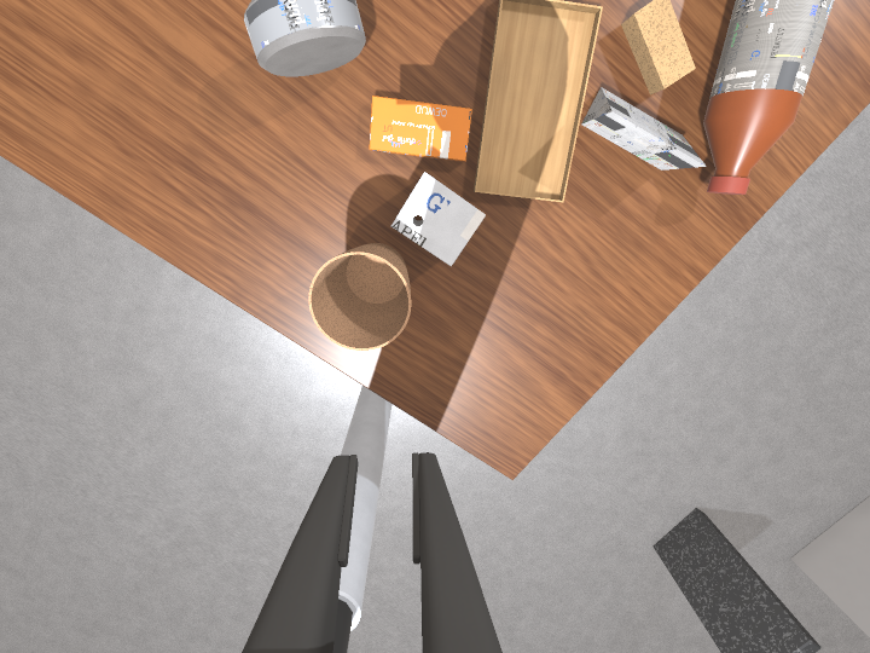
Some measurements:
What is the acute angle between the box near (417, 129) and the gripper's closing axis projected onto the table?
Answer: approximately 7 deg
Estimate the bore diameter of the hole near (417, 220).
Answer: approximately 0.009 m
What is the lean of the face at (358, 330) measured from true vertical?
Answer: approximately 3 deg
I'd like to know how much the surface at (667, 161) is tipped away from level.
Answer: approximately 90 deg
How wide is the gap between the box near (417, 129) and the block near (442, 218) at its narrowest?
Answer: approximately 0.015 m
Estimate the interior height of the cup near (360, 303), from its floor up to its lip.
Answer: approximately 0.108 m
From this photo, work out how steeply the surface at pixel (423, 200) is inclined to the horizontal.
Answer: approximately 0 deg
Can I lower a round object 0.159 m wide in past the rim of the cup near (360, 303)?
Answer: no
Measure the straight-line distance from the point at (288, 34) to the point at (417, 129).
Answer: approximately 0.122 m
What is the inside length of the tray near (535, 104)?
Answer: approximately 0.154 m
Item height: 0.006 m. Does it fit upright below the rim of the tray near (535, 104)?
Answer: yes
